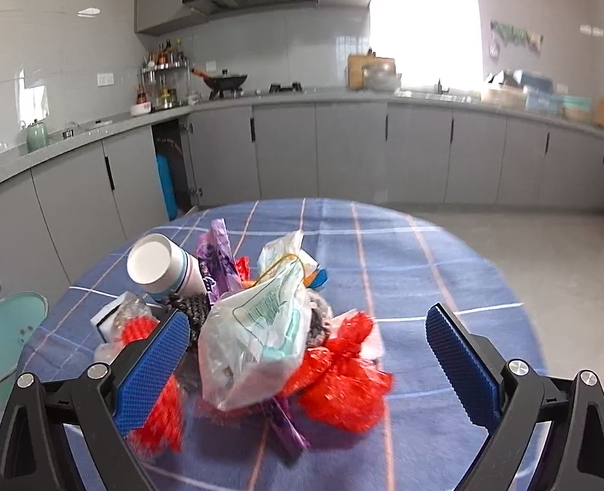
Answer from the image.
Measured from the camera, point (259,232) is 47 centimetres away.
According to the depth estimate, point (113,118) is 161 centimetres from the camera.
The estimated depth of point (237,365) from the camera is 14 centimetres.
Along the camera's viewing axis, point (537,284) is 114 centimetres out.
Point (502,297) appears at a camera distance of 28 centimetres.
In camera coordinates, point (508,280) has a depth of 120 centimetres.
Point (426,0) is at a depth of 157 centimetres.
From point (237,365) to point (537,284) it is 159 centimetres.
